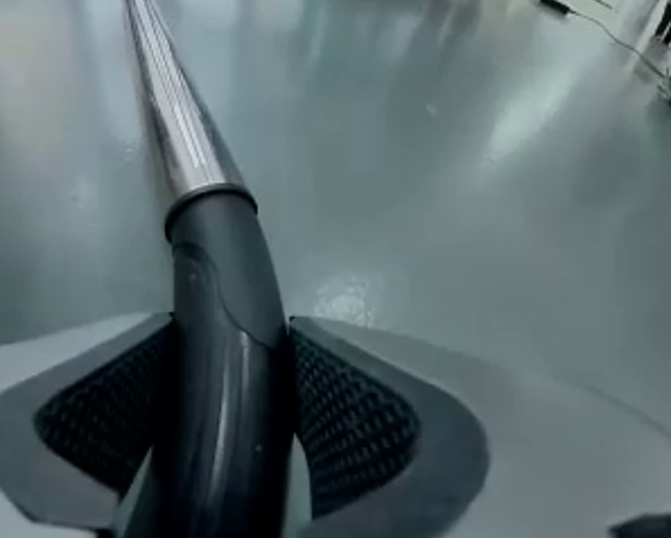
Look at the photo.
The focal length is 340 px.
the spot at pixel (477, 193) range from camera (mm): 272
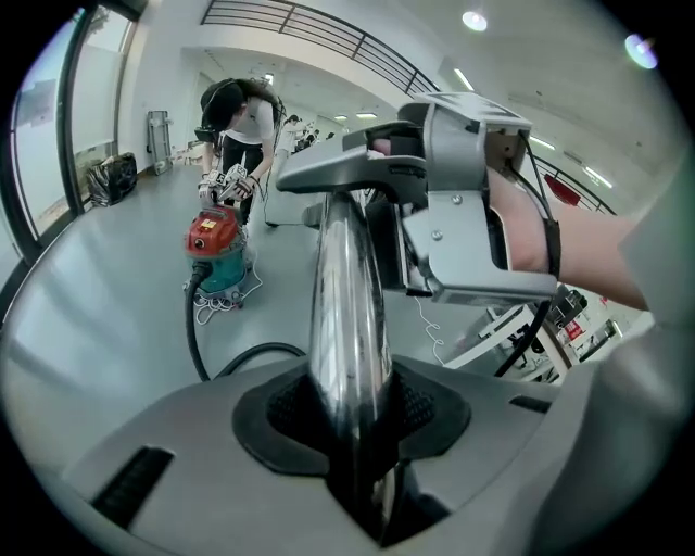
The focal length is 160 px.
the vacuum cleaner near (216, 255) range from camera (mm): 608
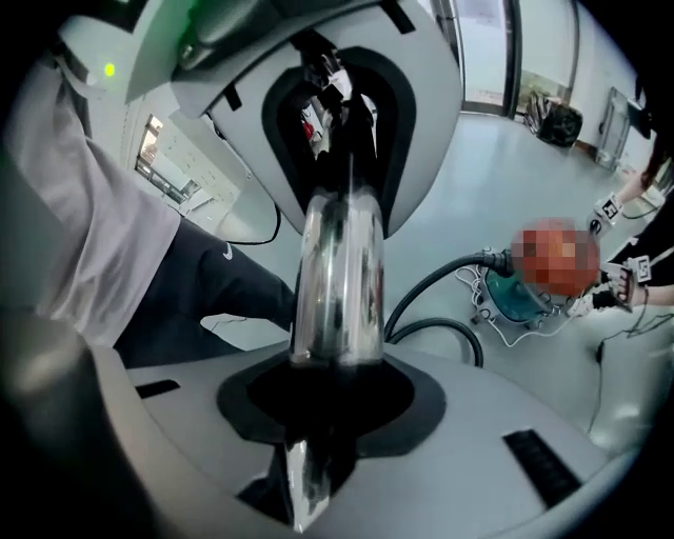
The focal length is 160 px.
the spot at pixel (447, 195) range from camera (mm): 872
